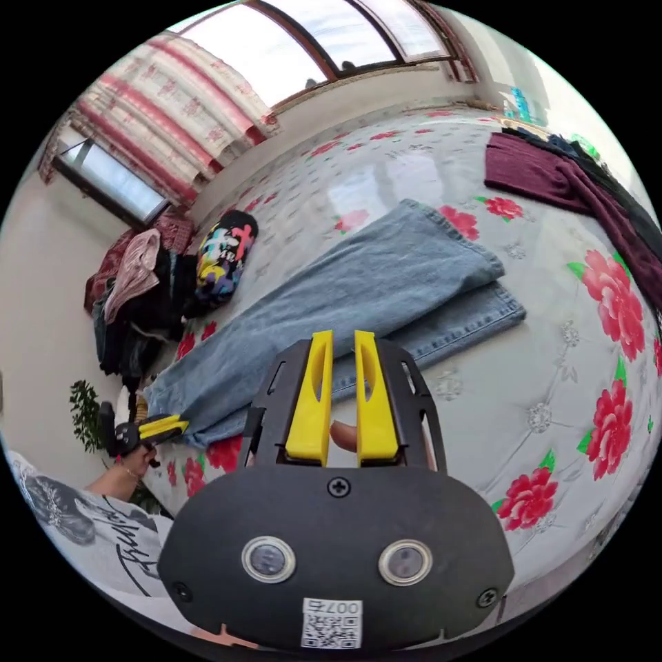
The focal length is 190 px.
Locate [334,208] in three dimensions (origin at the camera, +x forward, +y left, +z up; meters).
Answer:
(0.472, -0.006, 0.359)

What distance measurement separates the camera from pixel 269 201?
778 mm

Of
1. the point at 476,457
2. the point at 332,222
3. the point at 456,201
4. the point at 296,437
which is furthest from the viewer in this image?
the point at 332,222

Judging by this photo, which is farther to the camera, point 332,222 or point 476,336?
point 332,222

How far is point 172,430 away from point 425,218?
75.0cm

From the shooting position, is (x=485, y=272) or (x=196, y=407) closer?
(x=485, y=272)

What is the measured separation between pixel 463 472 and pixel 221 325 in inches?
24.10

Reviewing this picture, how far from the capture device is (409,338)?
0.249m

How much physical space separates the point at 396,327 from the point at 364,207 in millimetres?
344

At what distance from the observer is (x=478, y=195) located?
0.280 meters

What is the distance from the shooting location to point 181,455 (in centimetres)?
39.6

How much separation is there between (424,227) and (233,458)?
22.58 inches

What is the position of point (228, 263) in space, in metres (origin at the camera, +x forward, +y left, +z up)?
(0.474, 0.290, 0.207)

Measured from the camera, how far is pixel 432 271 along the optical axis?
0.875 ft

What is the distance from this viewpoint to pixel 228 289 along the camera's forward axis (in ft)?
1.578

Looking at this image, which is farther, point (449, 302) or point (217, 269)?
point (217, 269)

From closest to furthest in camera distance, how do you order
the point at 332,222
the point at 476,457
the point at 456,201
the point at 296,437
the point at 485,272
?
the point at 296,437, the point at 476,457, the point at 485,272, the point at 456,201, the point at 332,222

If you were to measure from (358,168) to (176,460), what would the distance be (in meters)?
1.140

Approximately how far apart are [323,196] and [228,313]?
47.6 centimetres

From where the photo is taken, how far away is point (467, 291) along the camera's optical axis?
0.233 m

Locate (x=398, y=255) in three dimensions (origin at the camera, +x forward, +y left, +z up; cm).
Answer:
(31.3, -11.7, 14.4)

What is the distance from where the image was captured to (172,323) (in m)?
0.583

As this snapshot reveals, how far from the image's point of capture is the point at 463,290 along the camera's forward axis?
23.2 centimetres
